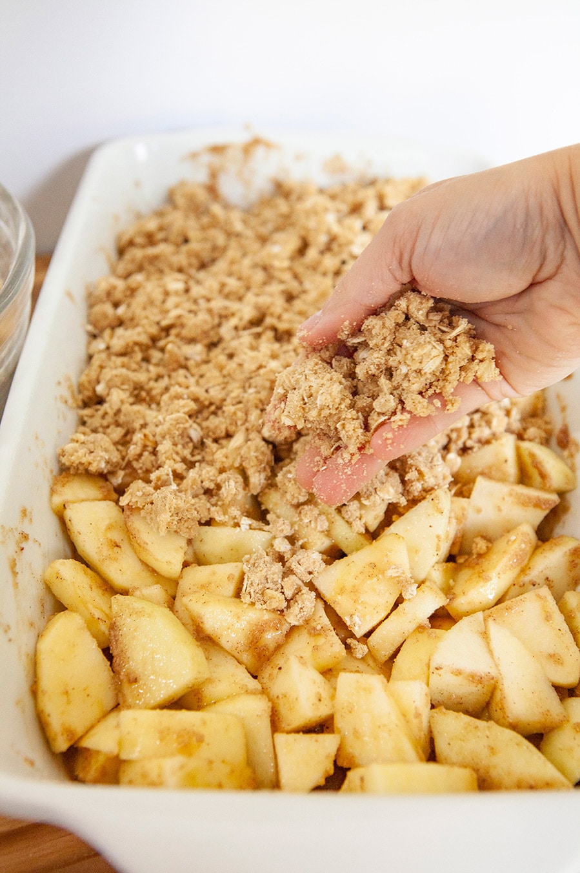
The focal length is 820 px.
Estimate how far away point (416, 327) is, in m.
0.272
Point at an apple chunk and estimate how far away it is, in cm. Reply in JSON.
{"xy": [71, 681], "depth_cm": 25.1}
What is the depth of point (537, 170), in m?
0.255
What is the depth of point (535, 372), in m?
0.288
